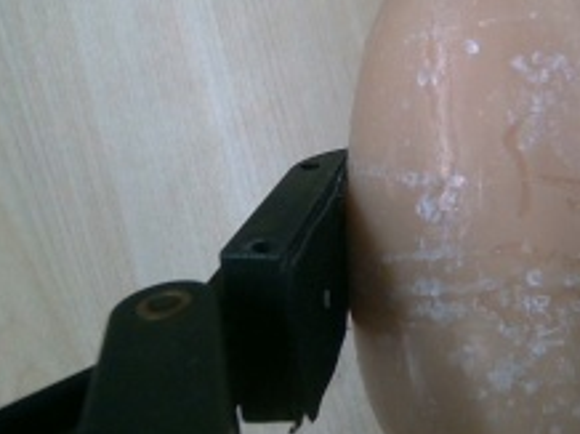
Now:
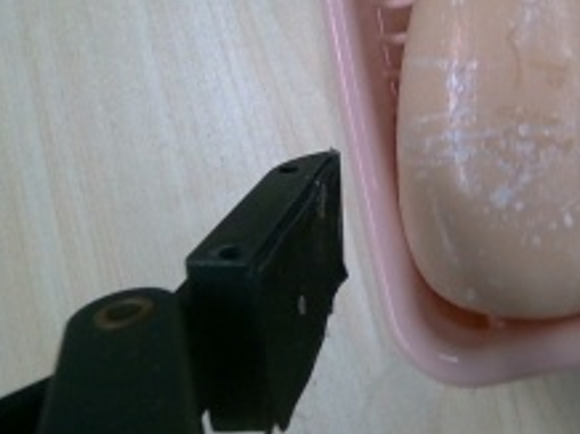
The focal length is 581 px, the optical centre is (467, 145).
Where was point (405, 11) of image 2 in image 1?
out of view
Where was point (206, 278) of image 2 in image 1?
on the gripper
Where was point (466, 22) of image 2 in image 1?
moved
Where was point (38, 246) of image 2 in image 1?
out of view
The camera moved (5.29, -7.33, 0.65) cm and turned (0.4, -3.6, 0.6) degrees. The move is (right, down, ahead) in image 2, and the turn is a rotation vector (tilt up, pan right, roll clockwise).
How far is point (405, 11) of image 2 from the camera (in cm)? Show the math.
Match in image 1: out of view, so can't triangulate
Depth ≈ 14.2 cm
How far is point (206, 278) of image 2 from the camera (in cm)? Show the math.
Match in image 1: it moves with the camera, so can't triangulate
Depth ≈ 6.5 cm
